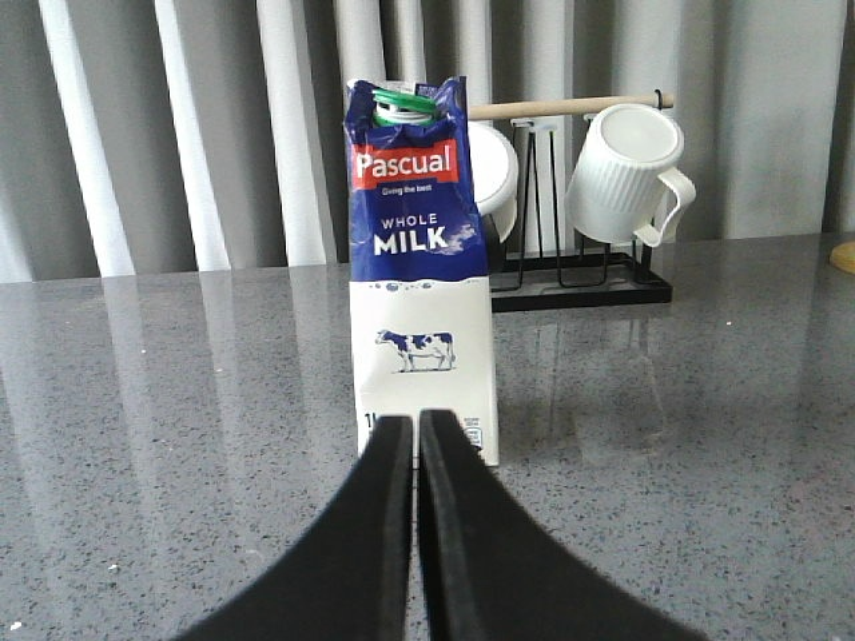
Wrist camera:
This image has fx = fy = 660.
- remaining stroke from fingertips to the milk seen at (416, 282): 196 mm
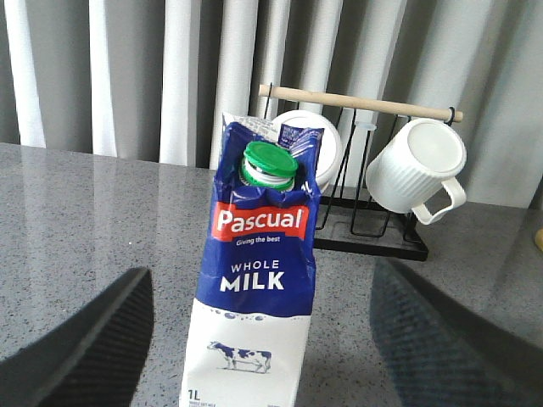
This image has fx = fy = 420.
- remaining stroke from fingertips to the milk seen at (259, 279): 99 mm
